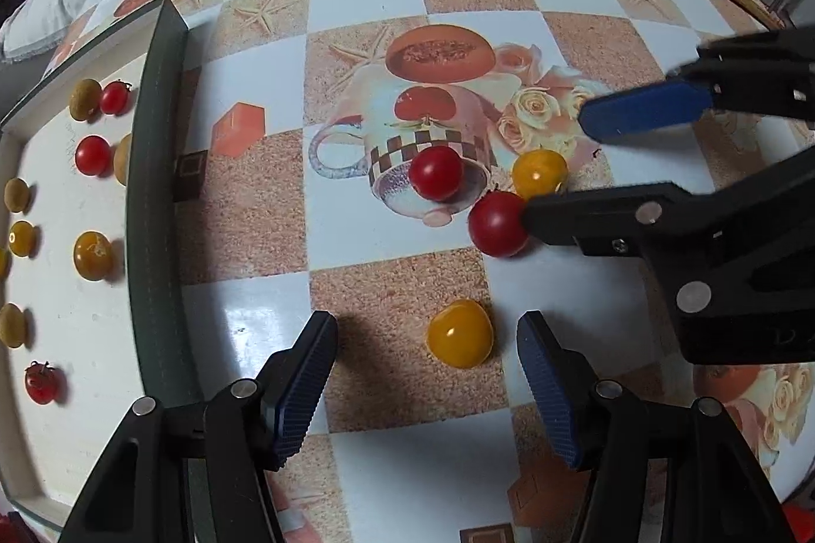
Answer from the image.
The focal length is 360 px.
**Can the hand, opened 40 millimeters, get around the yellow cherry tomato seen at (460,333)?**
yep

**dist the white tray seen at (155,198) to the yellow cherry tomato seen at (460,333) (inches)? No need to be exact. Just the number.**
5

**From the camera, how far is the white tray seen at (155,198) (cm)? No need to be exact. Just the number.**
12

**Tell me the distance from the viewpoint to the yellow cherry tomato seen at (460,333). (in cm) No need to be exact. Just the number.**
11

